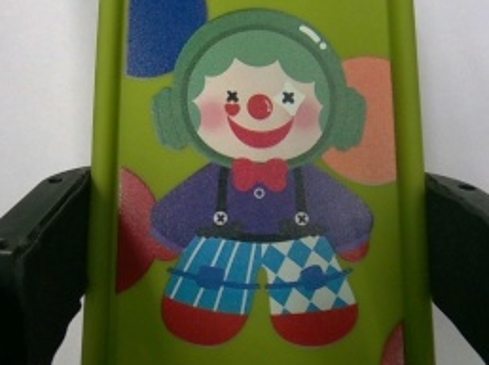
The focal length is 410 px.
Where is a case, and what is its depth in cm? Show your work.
Location: (260, 169)
Opposite edges: (93, 160), (419, 160)
Size in pixels = 419 − 93 = 326 px
Physical size ≈ 6.5 cm
Depth = focal length × physical size / size in pixels = 410 × 6.5 / 326 = 8.2 cm
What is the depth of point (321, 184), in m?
0.081
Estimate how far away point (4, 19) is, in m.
0.151
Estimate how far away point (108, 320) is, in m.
0.079
